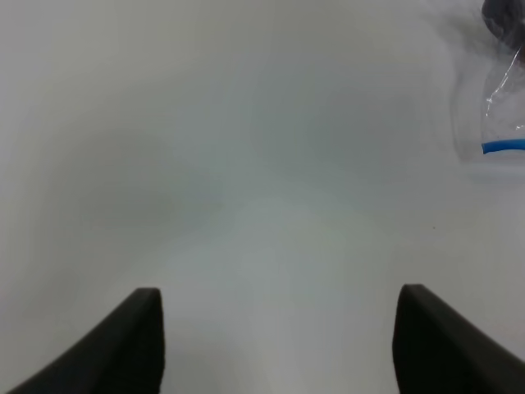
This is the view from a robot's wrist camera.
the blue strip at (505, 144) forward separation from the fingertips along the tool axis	34 cm.
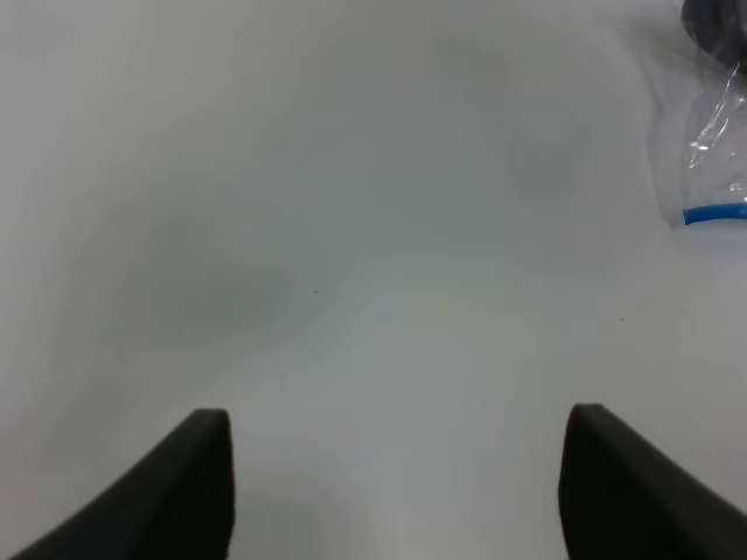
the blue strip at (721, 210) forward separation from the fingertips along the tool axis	33 cm.
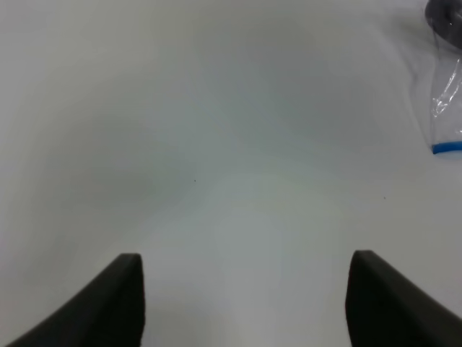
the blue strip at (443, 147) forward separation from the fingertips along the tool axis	31 cm.
